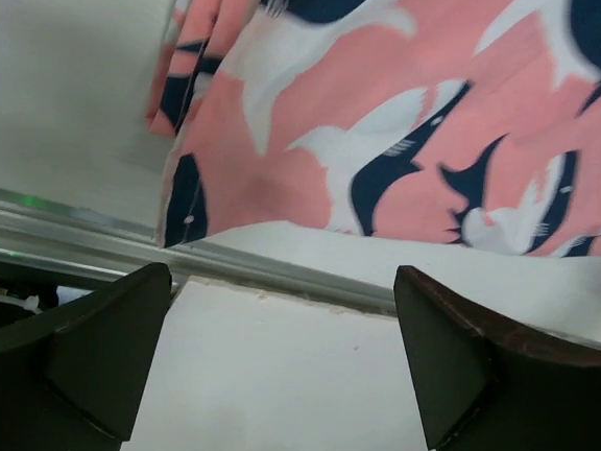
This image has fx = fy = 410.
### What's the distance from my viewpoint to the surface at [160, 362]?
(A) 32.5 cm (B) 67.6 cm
A

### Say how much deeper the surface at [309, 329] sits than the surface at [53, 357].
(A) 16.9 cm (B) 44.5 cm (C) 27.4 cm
C

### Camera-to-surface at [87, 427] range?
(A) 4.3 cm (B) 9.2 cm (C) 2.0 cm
B

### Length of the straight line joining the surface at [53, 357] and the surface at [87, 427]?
2.4 cm

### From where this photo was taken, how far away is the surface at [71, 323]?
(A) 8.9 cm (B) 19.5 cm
A

